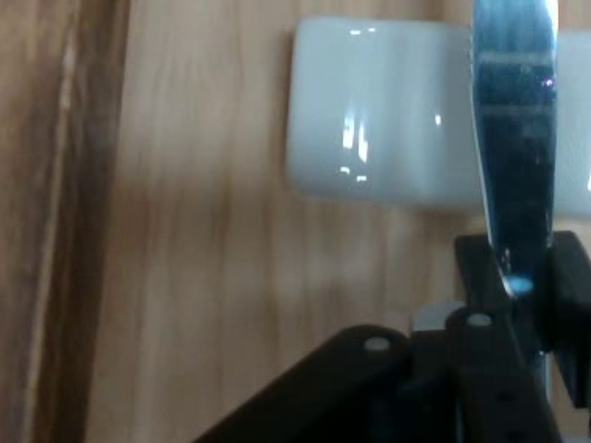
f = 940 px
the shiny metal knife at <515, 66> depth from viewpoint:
16.8 cm.
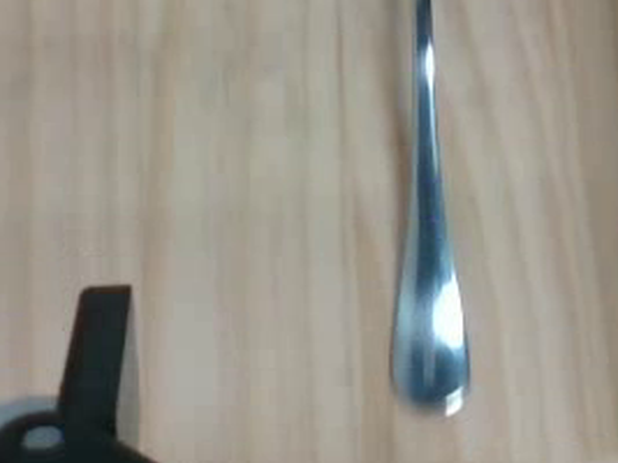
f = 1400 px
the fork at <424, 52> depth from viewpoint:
40.0 cm.
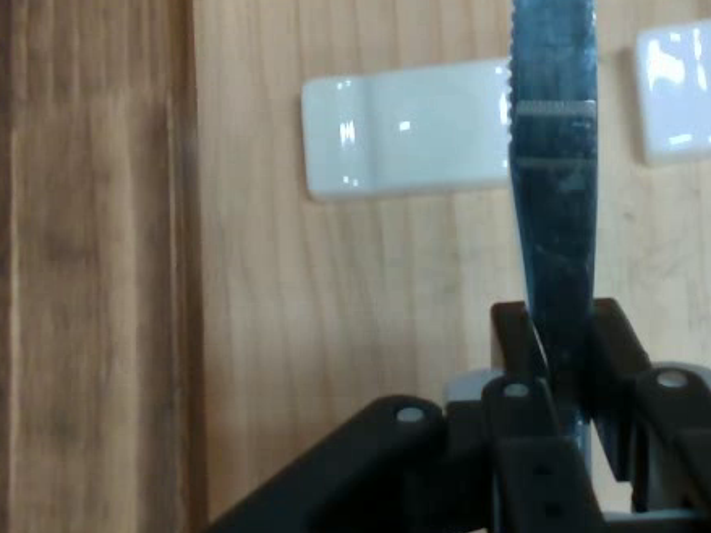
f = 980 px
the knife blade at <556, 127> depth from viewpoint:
16.8 cm.
